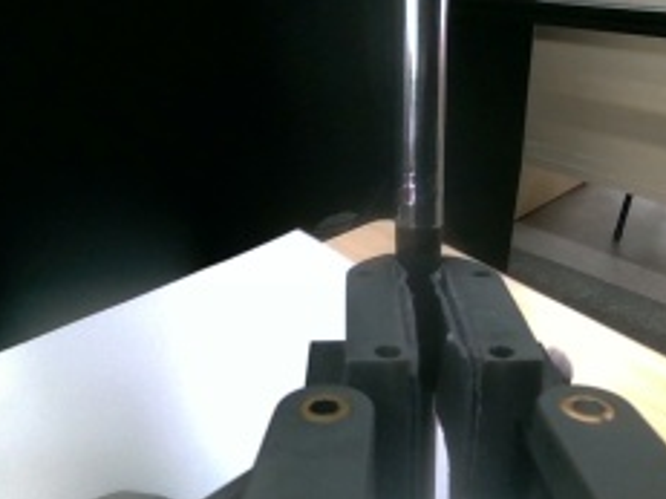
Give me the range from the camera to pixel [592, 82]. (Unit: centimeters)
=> I'd estimate 144.8 centimeters.
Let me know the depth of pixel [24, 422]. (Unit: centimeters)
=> 40.6 centimeters.
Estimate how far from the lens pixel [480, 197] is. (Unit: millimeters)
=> 1300 millimeters from the camera.
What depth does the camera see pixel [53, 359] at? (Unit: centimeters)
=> That's 46.2 centimeters.
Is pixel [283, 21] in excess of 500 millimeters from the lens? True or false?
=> true
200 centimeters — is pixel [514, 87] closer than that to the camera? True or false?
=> true
